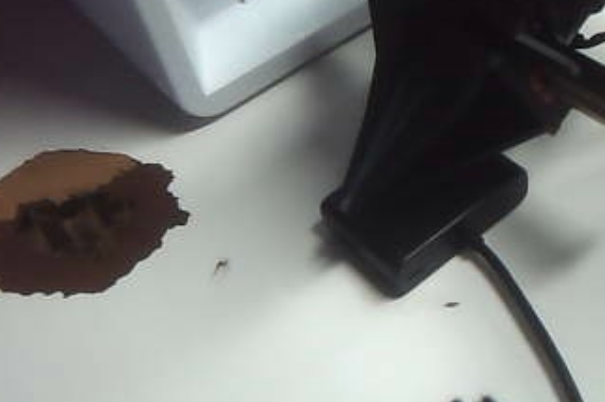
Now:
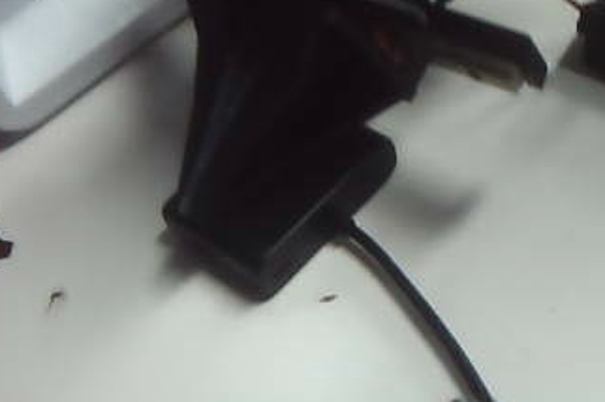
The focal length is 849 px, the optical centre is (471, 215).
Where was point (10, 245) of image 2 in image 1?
[187, 214]
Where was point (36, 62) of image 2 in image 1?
[227, 60]
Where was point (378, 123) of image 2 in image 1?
[517, 154]
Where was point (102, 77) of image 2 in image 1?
[279, 80]
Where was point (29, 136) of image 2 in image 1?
[213, 122]
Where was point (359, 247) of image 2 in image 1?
[485, 262]
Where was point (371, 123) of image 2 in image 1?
[510, 153]
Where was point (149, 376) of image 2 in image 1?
[291, 347]
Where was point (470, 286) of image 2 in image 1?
[581, 314]
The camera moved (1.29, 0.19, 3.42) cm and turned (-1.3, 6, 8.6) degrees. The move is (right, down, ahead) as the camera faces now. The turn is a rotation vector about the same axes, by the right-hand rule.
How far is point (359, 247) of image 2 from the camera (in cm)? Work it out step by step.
Same point in image 1: (485, 262)
Lens distortion: small
Without the rotation = (485, 262) rotated by (1.3, -6, -8.6) degrees = (402, 247)
Parallax in x = 402 - 359 = 43 px
Pixels from centre = 402 - 471 = -69 px
Depth = (focal length * move right - pixels from centre * move ahead) / parallax = (849 * 1.29 - (-69) * 3.42) / 43 = (1095.21 - (-235.98)) / 43 = 1331.19 / 43 = 31.0 cm
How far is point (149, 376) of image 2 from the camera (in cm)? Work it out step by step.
Same point in image 1: (291, 347)
Lens distortion: small
Without the rotation = (291, 347) rotated by (1.3, -6, -8.6) degrees = (218, 363)
Parallax in x = 218 - 149 = 69 px
Pixels from centre = 218 - 471 = -253 px
Depth = (focal length * move right - pixels from centre * move ahead) / parallax = (849 * 1.29 - (-253) * 3.42) / 69 = (1095.21 - (-865.26)) / 69 = 1960.47 / 69 = 28.4 cm
